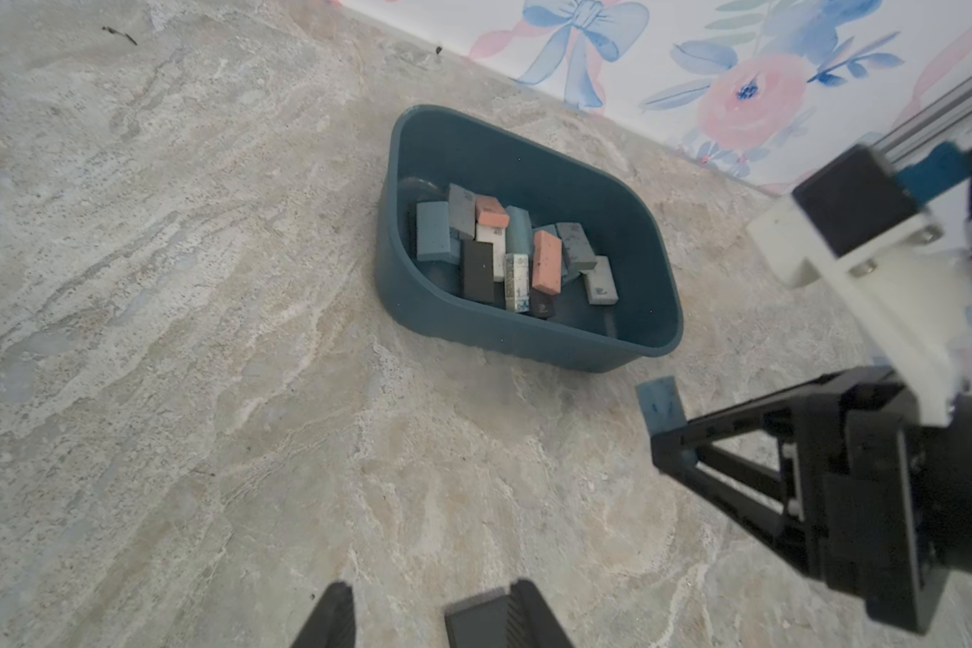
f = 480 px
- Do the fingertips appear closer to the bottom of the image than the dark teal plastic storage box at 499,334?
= yes
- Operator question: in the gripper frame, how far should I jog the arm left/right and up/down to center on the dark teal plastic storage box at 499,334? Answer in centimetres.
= 4.4 right; 6.4 down
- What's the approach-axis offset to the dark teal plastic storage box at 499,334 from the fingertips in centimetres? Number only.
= 22.5
